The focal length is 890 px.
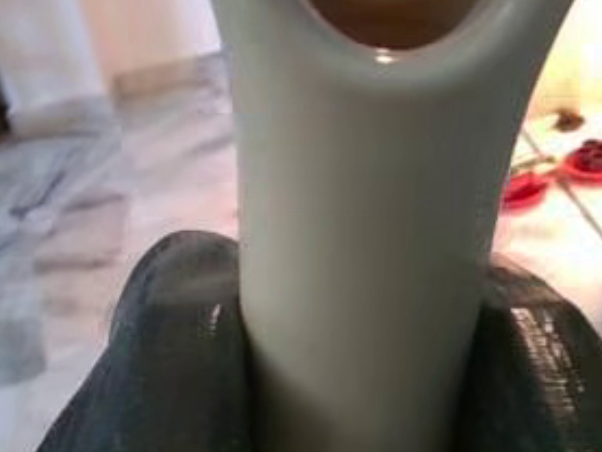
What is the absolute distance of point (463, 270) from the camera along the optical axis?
0.228 feet

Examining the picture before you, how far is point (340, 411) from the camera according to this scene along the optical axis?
0.073 m

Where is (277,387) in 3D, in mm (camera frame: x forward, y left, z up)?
(74, 2, -13)

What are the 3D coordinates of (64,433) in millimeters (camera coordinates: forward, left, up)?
(71, 19, -17)

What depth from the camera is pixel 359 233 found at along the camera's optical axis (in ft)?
0.208

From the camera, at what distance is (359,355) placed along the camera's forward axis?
69mm

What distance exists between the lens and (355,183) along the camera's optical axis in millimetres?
62

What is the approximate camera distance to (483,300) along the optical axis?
7.9 centimetres

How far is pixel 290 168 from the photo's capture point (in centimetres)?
6.5

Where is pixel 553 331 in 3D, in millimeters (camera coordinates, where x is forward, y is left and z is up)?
(79, -22, -9)

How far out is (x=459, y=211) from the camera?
67 mm

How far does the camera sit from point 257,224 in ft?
0.232
